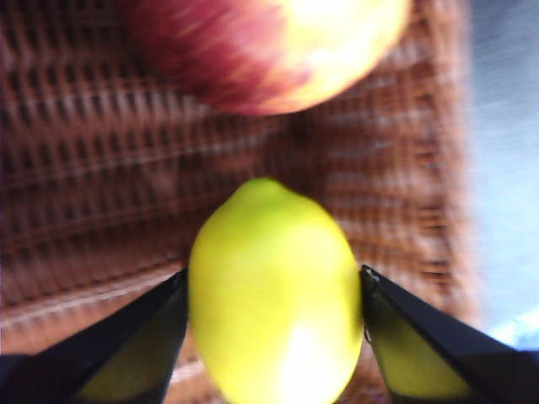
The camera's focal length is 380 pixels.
From the wrist camera view, how far is the lemon located at 274,295 from the fingertips? I need it in millimetres.
=> Approx. 31 millimetres.
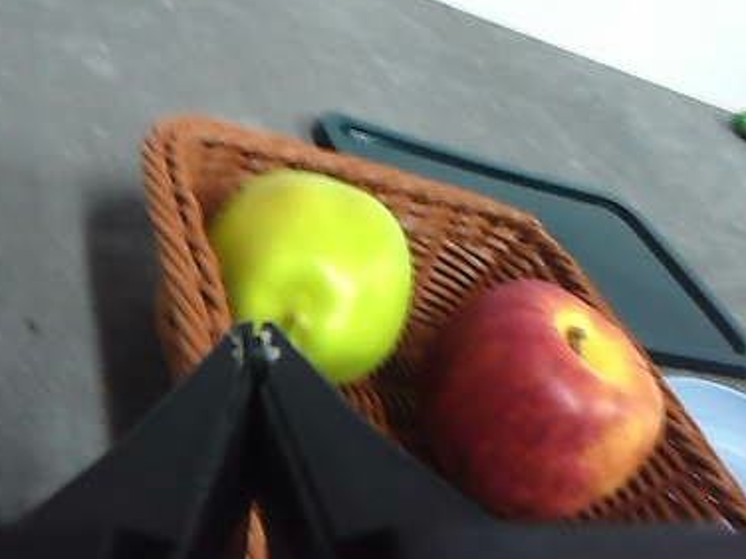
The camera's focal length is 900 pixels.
From the wrist camera view, how far is the pear from the fingertips? I need it in millimetres.
=> Approx. 135 millimetres.
